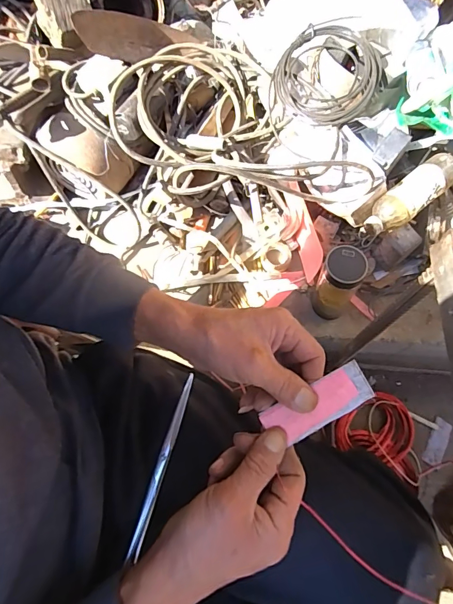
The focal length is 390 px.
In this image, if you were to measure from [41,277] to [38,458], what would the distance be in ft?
0.47

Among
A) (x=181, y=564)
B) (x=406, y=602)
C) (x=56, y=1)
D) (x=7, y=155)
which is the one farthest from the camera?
(x=7, y=155)

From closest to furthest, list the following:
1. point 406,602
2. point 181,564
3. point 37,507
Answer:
point 181,564, point 37,507, point 406,602

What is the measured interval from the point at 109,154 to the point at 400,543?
28.30 inches

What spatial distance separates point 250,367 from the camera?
1.036ft

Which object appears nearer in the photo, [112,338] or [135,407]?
[112,338]

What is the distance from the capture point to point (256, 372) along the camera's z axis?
316mm

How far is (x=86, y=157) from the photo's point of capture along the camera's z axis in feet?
2.29

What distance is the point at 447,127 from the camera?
60.2cm

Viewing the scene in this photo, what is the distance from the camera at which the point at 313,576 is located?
398mm

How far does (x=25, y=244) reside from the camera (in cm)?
35.6

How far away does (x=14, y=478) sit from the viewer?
1.001 feet

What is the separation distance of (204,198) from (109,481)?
46.7 centimetres

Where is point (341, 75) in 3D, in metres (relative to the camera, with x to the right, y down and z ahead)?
(0.220, -0.434, 0.655)

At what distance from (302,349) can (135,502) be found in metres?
0.22

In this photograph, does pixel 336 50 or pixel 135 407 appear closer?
pixel 135 407

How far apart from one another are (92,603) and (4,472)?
0.389ft

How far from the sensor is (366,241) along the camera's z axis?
0.72 m

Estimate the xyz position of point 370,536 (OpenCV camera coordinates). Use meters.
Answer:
(0.141, 0.217, 0.396)

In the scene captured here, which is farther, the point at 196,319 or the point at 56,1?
the point at 56,1

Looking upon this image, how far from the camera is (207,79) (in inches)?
29.15

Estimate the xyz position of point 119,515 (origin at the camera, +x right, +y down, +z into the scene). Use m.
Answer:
(-0.093, 0.188, 0.403)

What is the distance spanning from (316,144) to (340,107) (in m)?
0.09
